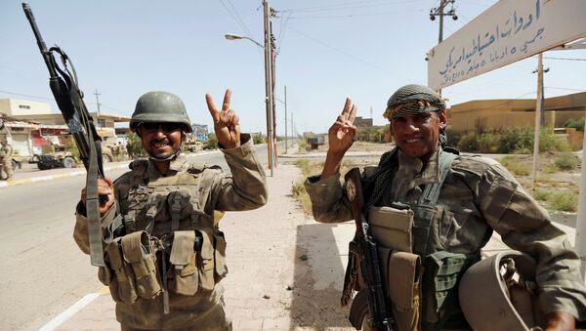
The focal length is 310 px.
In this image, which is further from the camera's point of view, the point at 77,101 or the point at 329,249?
the point at 329,249

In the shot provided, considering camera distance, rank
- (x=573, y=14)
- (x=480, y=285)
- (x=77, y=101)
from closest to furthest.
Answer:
1. (x=480, y=285)
2. (x=77, y=101)
3. (x=573, y=14)

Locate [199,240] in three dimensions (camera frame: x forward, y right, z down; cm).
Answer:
(161, -48, 39)

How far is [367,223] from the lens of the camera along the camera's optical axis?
1.49 metres

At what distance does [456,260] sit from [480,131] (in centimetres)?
2956

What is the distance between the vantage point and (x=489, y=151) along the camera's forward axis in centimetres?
2298

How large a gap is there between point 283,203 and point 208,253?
20.0 feet

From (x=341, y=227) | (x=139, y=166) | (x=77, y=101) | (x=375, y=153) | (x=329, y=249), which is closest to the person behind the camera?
(x=77, y=101)

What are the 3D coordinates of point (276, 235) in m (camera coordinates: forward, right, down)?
(5.14, -0.27, 1.16)

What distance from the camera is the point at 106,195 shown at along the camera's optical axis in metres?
1.62

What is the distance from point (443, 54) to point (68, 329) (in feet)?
22.3

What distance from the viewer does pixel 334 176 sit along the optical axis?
156 cm

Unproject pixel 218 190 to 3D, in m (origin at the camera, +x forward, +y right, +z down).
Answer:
(1.75, -0.42, 0.14)

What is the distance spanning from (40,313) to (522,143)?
25417 millimetres

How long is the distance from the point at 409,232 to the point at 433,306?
0.32 m

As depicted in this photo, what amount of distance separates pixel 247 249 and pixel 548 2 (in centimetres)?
443

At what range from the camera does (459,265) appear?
1.31 metres

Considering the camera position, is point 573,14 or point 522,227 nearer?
point 522,227

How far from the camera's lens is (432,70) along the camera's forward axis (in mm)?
6504

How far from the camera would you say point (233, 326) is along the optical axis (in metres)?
2.62

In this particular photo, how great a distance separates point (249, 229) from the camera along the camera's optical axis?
5566mm

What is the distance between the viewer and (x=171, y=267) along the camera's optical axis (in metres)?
1.59

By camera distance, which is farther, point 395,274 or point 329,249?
point 329,249
